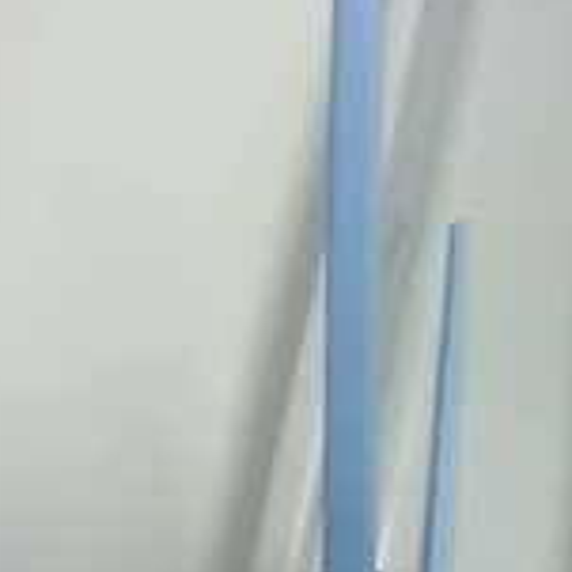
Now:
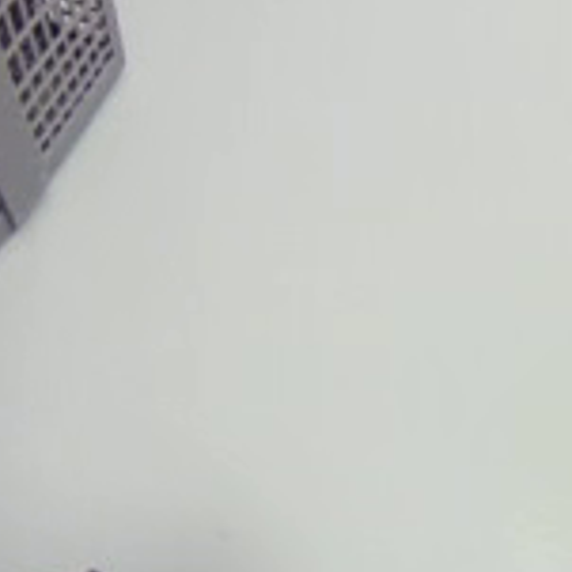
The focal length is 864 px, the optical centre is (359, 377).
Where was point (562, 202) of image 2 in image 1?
[106, 184]
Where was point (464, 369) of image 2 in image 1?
[22, 402]
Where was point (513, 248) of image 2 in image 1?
[58, 255]
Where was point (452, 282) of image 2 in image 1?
[5, 315]
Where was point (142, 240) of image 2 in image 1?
out of view
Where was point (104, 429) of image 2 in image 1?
out of view
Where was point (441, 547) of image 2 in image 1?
out of view
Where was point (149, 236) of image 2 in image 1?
out of view
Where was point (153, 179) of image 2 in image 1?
out of view
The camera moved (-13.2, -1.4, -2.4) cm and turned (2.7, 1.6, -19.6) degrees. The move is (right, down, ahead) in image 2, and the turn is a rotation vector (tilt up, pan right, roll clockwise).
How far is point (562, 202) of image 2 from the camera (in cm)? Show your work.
Match in image 1: (106, 184)
Lens distortion: too large to triangulate
Estimated depth ~ 28.3 cm
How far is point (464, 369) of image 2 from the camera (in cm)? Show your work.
Match in image 1: (22, 402)
Lens distortion: too large to triangulate
Estimated depth ~ 25.4 cm
